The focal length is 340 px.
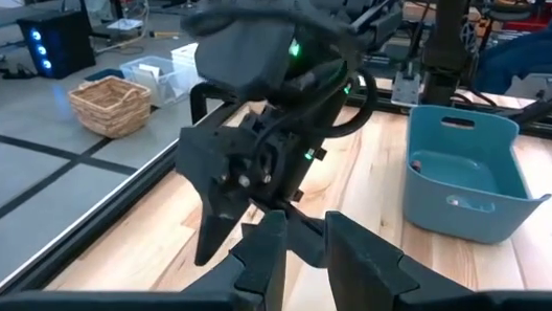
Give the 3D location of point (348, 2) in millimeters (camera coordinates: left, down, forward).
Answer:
(-57, -119, 269)

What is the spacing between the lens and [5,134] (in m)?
2.603

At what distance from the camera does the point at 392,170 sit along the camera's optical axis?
53.0 centimetres

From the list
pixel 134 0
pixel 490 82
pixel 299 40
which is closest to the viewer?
pixel 299 40

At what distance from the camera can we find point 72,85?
3.498 metres

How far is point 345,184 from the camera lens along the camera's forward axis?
1.626ft

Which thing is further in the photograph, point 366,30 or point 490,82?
point 490,82

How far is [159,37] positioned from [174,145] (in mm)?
4795

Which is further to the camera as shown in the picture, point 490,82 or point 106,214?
point 490,82

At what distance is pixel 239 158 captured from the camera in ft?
0.765

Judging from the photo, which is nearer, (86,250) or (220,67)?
(220,67)

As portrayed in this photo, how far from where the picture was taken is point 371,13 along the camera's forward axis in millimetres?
254

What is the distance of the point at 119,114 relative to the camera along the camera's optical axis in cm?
253.4

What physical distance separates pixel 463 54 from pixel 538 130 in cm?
22.4

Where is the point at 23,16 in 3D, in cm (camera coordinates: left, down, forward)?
(263.2, -144.7, 354.5)

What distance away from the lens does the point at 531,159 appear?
56.4cm

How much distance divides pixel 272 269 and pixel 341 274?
0.089ft

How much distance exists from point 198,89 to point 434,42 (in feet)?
1.465

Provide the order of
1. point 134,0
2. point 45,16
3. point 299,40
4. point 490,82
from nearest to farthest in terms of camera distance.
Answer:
point 299,40
point 490,82
point 45,16
point 134,0

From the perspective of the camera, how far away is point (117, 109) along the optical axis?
2504 millimetres

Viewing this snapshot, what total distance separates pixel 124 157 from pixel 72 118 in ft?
2.995

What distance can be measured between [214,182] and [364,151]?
1.281 feet

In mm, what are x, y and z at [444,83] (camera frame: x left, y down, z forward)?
(-309, -132, 624)
